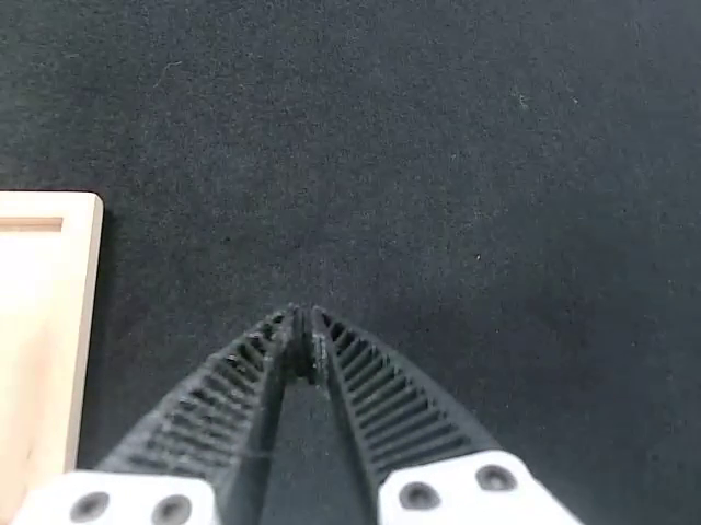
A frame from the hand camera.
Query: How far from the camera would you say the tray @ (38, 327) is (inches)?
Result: 6.7 in
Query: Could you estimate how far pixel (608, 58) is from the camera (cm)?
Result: 24.4 cm
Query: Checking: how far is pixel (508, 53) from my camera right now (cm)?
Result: 23.8 cm
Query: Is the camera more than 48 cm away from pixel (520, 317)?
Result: no
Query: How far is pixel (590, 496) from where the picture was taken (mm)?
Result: 174 mm
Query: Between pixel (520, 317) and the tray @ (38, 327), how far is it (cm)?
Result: 17.5 cm
